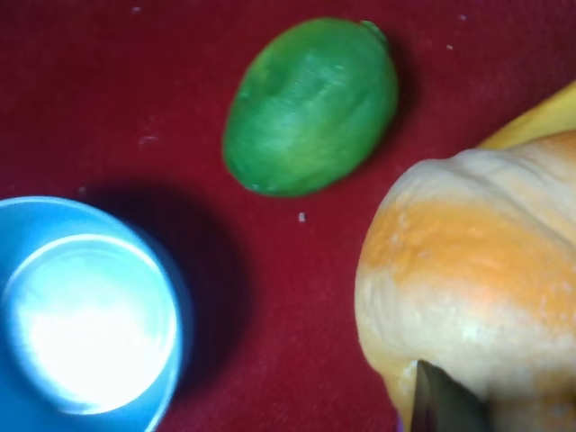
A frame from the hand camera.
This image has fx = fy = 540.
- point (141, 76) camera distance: 0.255 metres.
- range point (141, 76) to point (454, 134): 0.147 metres.
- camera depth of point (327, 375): 0.251 metres.
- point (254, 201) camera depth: 0.254 metres.
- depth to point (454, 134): 0.251 metres.
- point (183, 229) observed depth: 0.254 metres.
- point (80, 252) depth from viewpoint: 0.248 metres.
